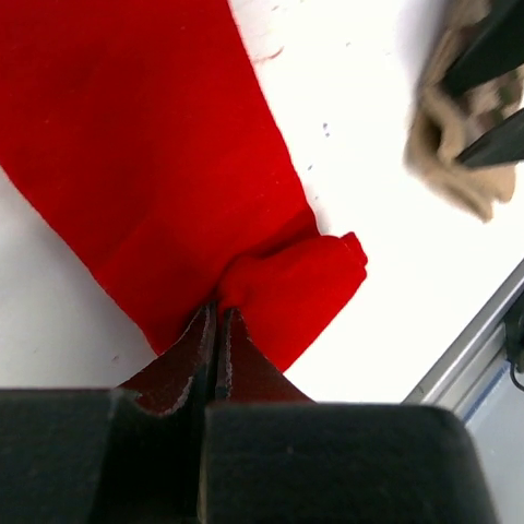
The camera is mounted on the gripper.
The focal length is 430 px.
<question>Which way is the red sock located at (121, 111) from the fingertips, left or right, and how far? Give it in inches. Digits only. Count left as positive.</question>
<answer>1.1</answer>
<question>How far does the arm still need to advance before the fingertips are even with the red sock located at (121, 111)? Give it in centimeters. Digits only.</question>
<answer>2.5</answer>
